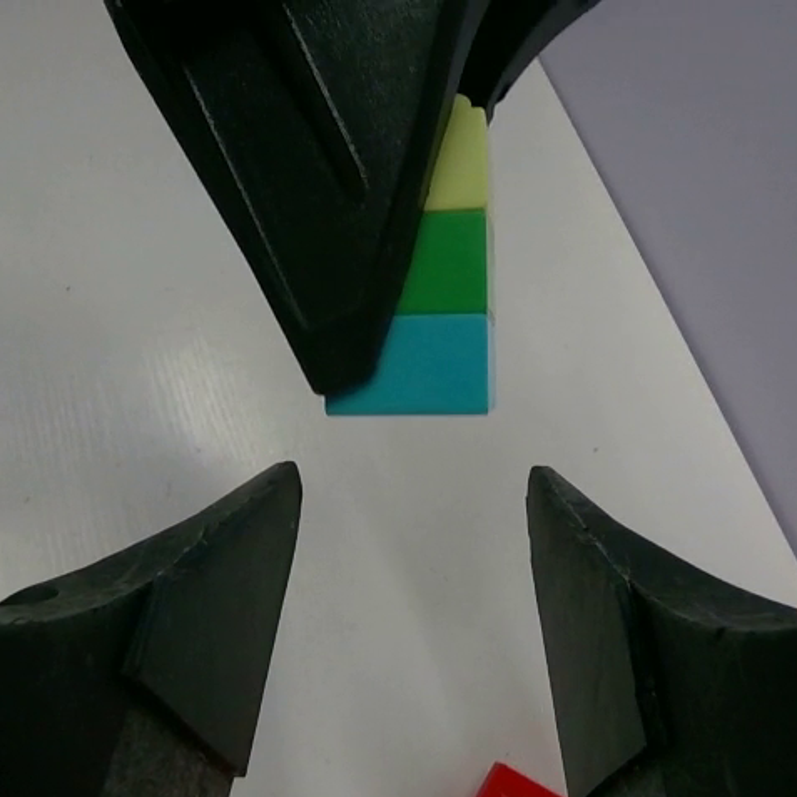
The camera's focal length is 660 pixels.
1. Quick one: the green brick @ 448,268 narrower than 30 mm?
Yes
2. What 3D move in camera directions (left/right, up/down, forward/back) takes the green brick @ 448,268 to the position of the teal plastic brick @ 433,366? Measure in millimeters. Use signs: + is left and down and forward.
+3, +18, +2
